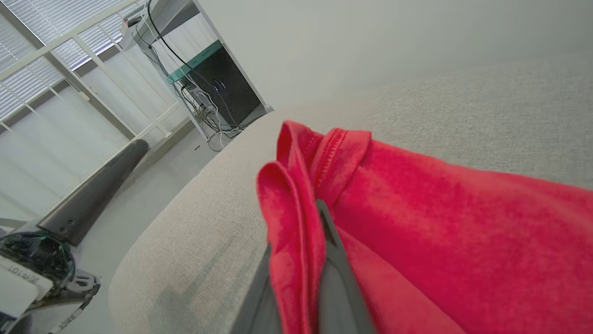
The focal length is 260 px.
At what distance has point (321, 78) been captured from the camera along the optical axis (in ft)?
2.702

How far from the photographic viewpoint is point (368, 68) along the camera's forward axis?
2.312 ft

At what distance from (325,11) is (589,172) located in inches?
25.87

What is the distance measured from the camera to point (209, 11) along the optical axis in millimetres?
881

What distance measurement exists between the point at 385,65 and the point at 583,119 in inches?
20.97

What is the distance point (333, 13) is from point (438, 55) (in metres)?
0.275

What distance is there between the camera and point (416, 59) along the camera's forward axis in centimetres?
60.3

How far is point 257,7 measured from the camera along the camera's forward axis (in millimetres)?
775

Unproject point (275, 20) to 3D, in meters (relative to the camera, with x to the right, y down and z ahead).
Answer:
(-0.060, -0.420, 0.771)

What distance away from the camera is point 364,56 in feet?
2.255

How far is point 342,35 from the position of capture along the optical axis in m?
0.687

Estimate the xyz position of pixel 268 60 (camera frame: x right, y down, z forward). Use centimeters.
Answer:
(-9.5, -35.8, 89.9)

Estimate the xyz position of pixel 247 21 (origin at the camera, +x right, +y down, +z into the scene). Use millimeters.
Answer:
(-150, -448, 830)

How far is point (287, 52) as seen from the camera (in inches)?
32.67

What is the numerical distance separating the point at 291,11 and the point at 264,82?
0.289 meters

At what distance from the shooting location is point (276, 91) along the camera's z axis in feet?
3.184
